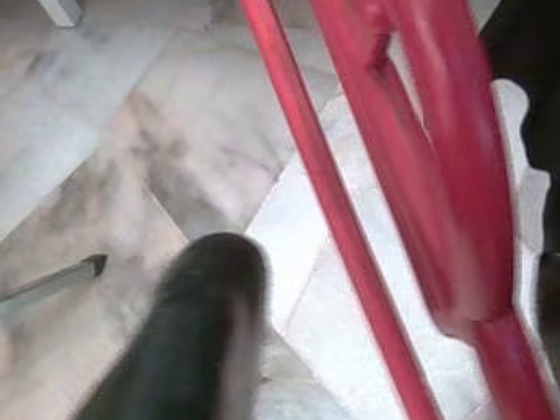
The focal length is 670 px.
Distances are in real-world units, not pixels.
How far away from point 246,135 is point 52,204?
0.974 feet

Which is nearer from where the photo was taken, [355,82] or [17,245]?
[355,82]

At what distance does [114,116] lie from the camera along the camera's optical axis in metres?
1.036

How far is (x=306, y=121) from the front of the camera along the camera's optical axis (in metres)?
0.153

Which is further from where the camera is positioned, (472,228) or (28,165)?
(28,165)

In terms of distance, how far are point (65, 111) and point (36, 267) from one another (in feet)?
0.853

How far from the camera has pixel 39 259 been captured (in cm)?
95.2

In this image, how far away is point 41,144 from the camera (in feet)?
3.425

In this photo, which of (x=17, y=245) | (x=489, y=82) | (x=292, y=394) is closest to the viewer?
(x=489, y=82)

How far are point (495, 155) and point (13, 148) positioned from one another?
42.30 inches

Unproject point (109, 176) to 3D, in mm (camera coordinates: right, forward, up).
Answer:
(-245, 988, 48)

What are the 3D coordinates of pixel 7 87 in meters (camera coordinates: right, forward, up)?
(-0.439, 1.112, 0.199)

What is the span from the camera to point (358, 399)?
767 mm

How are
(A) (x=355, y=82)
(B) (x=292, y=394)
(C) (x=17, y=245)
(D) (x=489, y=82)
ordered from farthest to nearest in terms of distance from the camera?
(C) (x=17, y=245) → (B) (x=292, y=394) → (A) (x=355, y=82) → (D) (x=489, y=82)

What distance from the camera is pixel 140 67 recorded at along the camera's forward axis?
3.508 ft

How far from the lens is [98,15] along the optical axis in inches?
45.04

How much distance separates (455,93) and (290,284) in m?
0.787

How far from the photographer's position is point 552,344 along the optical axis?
8.9 cm

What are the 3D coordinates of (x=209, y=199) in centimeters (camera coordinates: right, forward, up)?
(-9.6, 93.2, 1.4)

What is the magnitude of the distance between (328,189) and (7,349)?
85.7cm

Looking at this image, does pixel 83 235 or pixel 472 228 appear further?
pixel 83 235

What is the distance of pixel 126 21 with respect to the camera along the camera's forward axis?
1123 mm

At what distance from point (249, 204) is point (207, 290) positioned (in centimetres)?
83.1
